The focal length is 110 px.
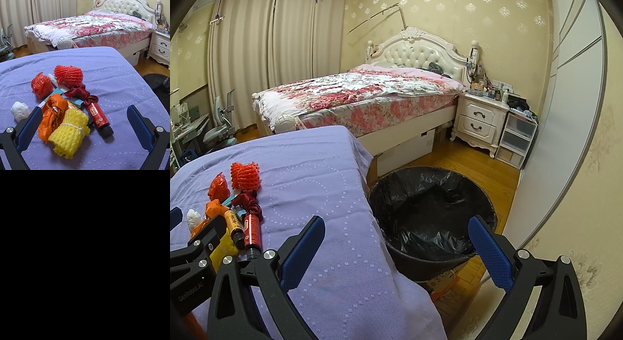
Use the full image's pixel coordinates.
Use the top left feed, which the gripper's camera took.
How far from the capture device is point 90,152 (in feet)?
0.48

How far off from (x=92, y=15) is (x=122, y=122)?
2.48 metres

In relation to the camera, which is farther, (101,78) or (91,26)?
(91,26)

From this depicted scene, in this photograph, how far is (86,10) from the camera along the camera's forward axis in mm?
2748

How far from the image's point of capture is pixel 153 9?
51.35 inches

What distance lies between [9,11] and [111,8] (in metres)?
2.58

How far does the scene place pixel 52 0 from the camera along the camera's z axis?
2.07 metres

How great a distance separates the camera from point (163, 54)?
4.479ft

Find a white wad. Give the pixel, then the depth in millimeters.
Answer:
(20, 111), 177 millimeters

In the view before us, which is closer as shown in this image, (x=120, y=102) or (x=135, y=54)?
(x=120, y=102)

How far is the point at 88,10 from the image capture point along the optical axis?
268.8cm

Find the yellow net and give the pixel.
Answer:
(70, 134)

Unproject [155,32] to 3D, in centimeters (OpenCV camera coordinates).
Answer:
(117.6, -84.6, 129.6)

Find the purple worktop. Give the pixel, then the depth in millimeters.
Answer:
(117,73), 304 millimeters

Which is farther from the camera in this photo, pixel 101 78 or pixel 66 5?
pixel 66 5

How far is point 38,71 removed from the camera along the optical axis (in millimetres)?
336

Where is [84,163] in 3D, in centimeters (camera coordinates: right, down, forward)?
(-0.1, 12.5, 13.4)

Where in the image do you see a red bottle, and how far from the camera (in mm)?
(98, 116), 179 mm

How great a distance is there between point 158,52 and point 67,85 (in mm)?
1835

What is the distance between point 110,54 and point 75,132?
0.35 metres

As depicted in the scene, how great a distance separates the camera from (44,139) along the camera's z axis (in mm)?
124

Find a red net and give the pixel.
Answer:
(68, 75)
